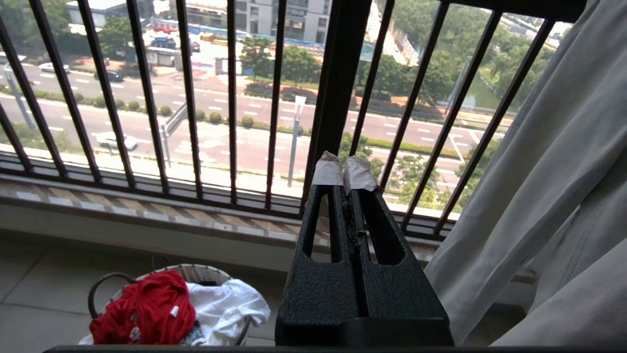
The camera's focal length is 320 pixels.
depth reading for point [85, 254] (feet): 4.4
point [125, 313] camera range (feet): 2.3
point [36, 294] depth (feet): 3.9
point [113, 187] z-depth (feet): 4.2
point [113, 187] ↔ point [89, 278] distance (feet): 1.2
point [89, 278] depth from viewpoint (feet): 4.1
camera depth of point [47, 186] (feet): 4.2
